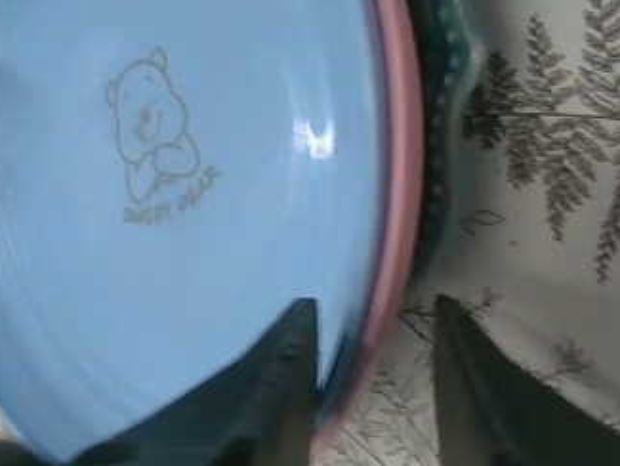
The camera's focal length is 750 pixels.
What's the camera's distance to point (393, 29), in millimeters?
approximately 126mm
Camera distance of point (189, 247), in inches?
approximately 8.1in
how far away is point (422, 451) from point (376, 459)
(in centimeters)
approximately 1.8cm
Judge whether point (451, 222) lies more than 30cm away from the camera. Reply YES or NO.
NO
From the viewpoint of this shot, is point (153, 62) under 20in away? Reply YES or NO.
YES
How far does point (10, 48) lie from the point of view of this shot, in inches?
approximately 9.6in
